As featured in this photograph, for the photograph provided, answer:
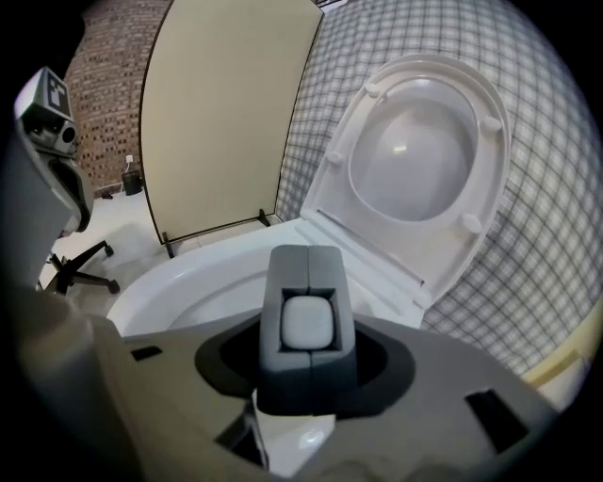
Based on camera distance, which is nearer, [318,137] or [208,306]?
[208,306]

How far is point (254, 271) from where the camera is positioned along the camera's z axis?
29.6cm

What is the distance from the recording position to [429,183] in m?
0.23

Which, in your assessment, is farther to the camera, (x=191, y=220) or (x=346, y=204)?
(x=191, y=220)

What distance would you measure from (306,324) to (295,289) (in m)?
0.02

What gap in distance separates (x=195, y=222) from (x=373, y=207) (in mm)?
961

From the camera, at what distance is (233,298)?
29.6 cm

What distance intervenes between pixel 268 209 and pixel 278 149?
1.568 feet

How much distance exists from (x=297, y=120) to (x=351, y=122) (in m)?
0.75

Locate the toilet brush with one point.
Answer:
(132, 182)

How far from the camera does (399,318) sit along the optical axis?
0.651 ft

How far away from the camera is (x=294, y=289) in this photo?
0.07 metres

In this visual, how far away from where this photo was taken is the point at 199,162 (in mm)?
615

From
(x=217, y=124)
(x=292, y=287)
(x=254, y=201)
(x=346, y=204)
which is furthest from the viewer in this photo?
(x=254, y=201)

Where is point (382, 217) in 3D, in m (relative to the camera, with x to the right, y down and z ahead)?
(0.156, -0.042, 0.255)

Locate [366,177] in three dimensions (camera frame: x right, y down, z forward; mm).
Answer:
(157, -153, 316)

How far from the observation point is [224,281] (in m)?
0.24

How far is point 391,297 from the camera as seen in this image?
0.22 m
